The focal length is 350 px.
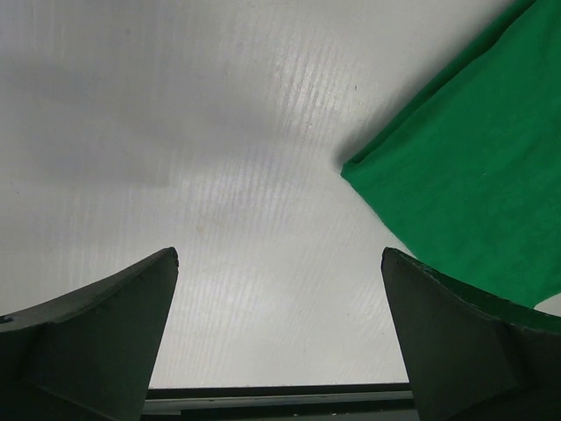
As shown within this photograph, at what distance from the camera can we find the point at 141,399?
11.2 centimetres

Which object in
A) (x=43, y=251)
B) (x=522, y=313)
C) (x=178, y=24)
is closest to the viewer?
(x=522, y=313)

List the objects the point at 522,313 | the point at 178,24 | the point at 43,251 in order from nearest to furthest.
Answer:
the point at 522,313 → the point at 178,24 → the point at 43,251

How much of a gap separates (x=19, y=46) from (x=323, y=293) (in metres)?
0.212

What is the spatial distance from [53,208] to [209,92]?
0.318 feet

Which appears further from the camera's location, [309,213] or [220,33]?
[309,213]

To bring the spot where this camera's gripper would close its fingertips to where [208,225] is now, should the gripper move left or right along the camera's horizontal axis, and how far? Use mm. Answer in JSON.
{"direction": "left", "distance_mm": 41}

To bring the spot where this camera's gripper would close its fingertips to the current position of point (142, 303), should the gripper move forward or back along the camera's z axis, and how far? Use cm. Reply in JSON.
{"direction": "back", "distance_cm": 3.8}

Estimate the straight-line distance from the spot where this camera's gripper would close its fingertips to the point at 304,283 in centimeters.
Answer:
9.2

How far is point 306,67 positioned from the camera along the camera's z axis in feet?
0.550

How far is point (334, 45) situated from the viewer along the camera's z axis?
0.166 meters

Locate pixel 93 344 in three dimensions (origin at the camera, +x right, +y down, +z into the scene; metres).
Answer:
(-0.046, 0.031, 0.083)

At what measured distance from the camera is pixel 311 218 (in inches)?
8.31

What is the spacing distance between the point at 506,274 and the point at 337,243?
14.4 cm

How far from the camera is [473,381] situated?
0.078m

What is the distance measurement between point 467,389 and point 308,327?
18.3cm

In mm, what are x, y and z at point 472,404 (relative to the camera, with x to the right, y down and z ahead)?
(44, 44, 79)

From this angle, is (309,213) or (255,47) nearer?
(255,47)

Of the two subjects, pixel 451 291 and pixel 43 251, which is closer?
pixel 451 291

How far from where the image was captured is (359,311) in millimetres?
263

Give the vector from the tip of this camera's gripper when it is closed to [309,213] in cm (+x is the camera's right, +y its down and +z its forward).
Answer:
(1.8, -1.9, 5.9)

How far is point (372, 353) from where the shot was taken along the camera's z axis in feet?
0.960

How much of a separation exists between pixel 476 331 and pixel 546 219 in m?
0.217

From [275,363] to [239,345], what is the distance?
1.53 inches

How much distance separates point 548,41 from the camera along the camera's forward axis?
18.0 cm

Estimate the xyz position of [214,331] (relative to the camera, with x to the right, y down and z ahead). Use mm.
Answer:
(-47, 80, 236)

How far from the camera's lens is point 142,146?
167 mm
